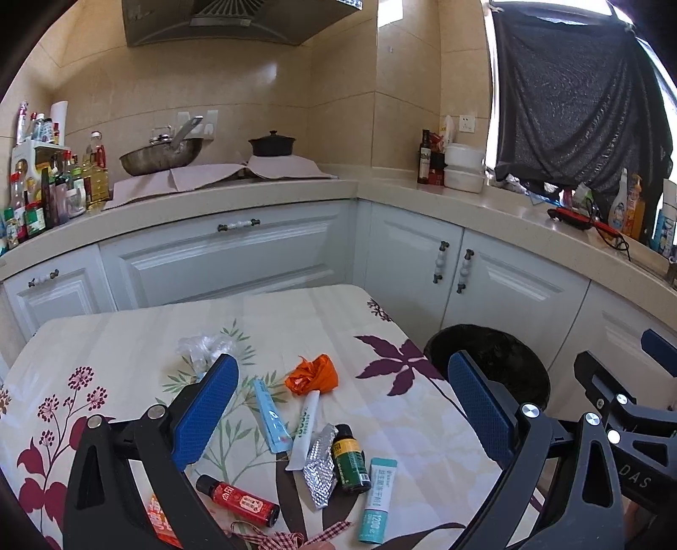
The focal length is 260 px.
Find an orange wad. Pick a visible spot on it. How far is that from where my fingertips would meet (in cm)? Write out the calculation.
Where the fingertips would meet: at (341, 351), depth ≈ 13.1 cm
Orange wad: at (313, 374), depth ≈ 26.6 cm
Ahead = object depth − fingertip depth = 26.6 − 13.1 = 13.5 cm
Right of the fingertips ≈ -3.1 cm
Down from the fingertips ≈ 6.3 cm
Distance = √(ahead² + right² + down²) = √(13.5² + (-3.1)² + 6.3²) = 15.2 cm
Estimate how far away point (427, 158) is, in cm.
91.9
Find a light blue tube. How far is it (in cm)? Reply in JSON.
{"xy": [271, 416], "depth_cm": 22.7}
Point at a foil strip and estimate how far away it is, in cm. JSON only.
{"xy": [320, 463], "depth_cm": 18.3}
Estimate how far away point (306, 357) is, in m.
0.32
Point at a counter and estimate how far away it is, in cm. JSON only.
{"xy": [127, 218], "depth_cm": 42.7}
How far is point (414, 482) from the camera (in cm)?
17.5
